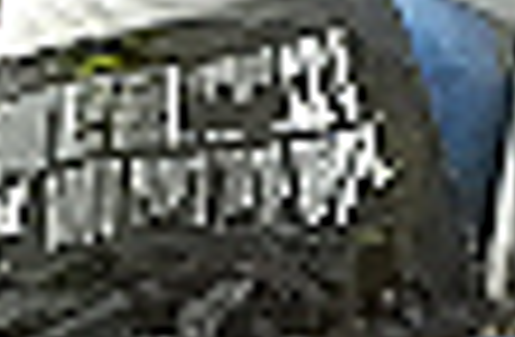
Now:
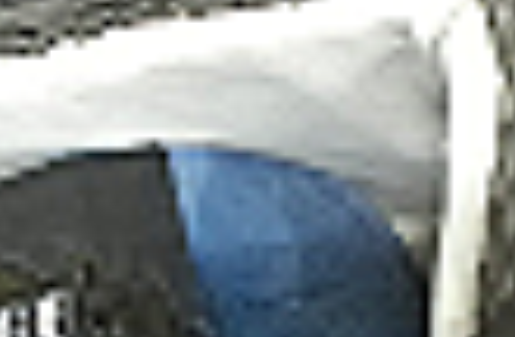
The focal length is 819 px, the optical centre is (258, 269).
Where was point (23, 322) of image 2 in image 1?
[322, 43]
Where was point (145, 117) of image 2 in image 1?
out of view
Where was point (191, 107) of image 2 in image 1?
out of view
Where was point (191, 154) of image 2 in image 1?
out of view
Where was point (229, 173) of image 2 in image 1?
out of view
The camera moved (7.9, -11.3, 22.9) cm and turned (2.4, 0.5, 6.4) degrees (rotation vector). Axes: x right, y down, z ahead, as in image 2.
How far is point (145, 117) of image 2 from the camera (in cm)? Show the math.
In image 1: out of view, so can't triangulate
Estimated depth ≈ 22.6 cm
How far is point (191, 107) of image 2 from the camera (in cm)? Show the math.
In image 1: out of view, so can't triangulate
Estimated depth ≈ 21.7 cm
